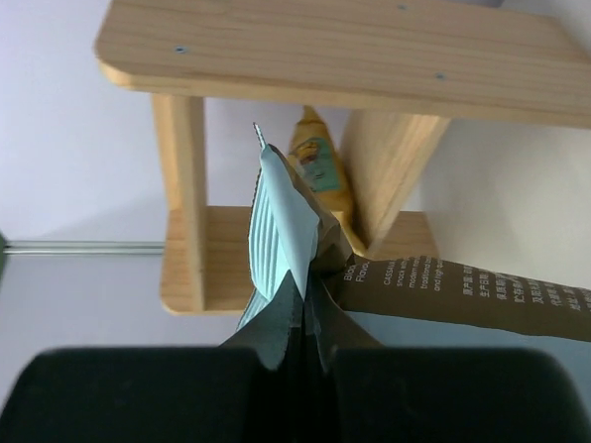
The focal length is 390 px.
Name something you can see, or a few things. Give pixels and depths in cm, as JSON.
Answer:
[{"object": "shelf", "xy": [324, 43], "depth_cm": 32.9}]

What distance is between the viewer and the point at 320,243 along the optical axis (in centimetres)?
14.4

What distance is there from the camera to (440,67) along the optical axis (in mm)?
337

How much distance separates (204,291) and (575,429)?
543mm

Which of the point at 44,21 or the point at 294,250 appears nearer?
the point at 294,250

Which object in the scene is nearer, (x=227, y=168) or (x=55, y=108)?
(x=55, y=108)

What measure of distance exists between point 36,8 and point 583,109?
687 millimetres

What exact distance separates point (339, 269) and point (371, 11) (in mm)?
326

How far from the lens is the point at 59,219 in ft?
3.167

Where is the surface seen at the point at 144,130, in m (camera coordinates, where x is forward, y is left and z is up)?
(0.757, 0.291, 0.176)

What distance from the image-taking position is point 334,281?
0.494 feet

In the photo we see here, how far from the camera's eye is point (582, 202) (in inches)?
16.27

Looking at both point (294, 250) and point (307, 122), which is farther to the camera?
point (307, 122)

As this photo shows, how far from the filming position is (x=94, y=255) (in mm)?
1068

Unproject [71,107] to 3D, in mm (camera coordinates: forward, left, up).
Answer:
(701, 398, 203)

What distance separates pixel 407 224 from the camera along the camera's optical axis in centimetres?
74.5

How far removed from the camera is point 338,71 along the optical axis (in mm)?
307

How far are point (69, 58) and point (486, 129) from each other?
2.164 feet
